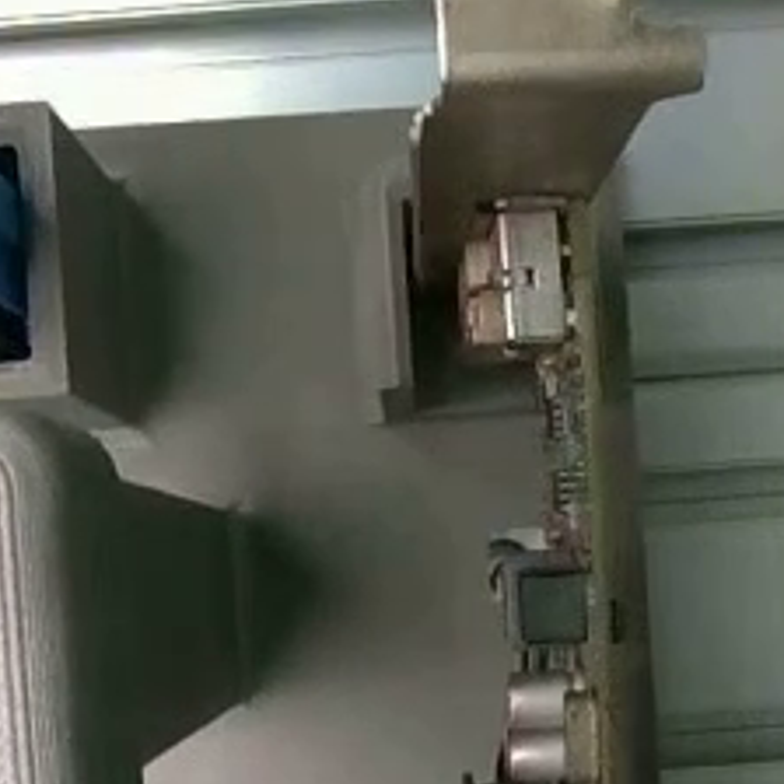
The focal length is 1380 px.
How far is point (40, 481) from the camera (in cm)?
7.8
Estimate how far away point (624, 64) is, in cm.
9.9
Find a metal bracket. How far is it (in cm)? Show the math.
Position in the image: (554, 71)
Edge pixels: (440, 97), (699, 90)
Span in pixels = sqrt((699 - 440)^2 + (97 - 90)^2) = 259 px
True span: about 1.9 cm
Depth = focal length * true span / span in pixels = 1380 * 1.9 / 259 = 10.1 cm
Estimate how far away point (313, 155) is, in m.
0.22
